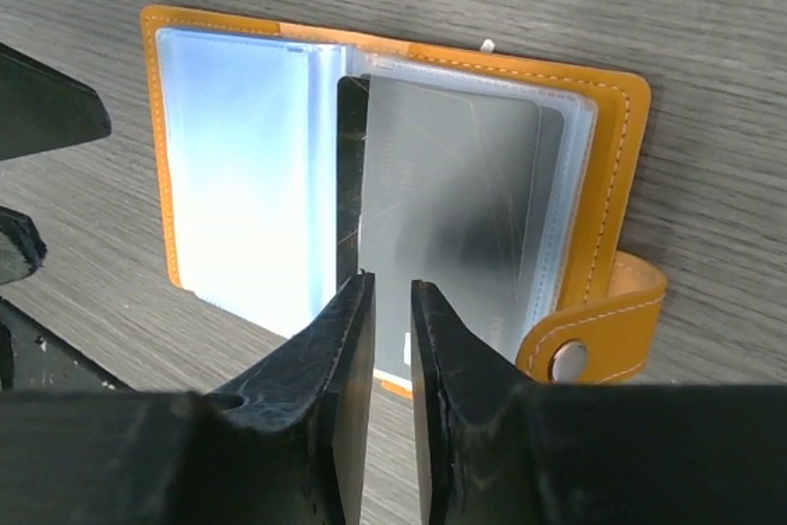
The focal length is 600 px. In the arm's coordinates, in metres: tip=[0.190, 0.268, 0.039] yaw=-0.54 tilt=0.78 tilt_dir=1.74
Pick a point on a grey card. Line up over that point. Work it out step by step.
Grey card: pixel (463, 148)
Going straight down, the gripper lands at: (422, 272)
Error right in the image ≈ 0.010 m
Error up in the image ≈ 0.035 m
Image right, in the arm's axes = (cos(yaw), sin(yaw)) = (cos(-0.54), sin(-0.54)) = (0.858, -0.514)
Image up, in the arm's axes = (-sin(yaw), cos(yaw)) = (0.514, 0.858)
Move = error right · image right + error up · image up = 0.010 · (0.858, -0.514) + 0.035 · (0.514, 0.858) = (0.027, 0.025) m
Goal = tip + move = (0.190, 0.268) + (0.027, 0.025) = (0.217, 0.293) m
Distance to move = √(0.027² + 0.025²) = 0.037 m
Already lined up (within 0.02 m)? 0.037 ≥ 0.02, so no
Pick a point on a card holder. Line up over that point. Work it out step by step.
Card holder: pixel (585, 341)
Going straight down, the gripper lands at: (422, 272)
Error right in the image ≈ 0.050 m
Error up in the image ≈ 0.003 m
Image right, in the arm's axes = (cos(yaw), sin(yaw)) = (cos(-0.54), sin(-0.54)) = (0.858, -0.514)
Image up, in the arm's axes = (-sin(yaw), cos(yaw)) = (0.514, 0.858)
Move = error right · image right + error up · image up = 0.050 · (0.858, -0.514) + 0.003 · (0.514, 0.858) = (0.044, -0.023) m
Goal = tip + move = (0.190, 0.268) + (0.044, -0.023) = (0.234, 0.245) m
Distance to move = √(0.044² + (-0.023)²) = 0.050 m
Already lined up (within 0.02 m)? 0.050 ≥ 0.02, so no
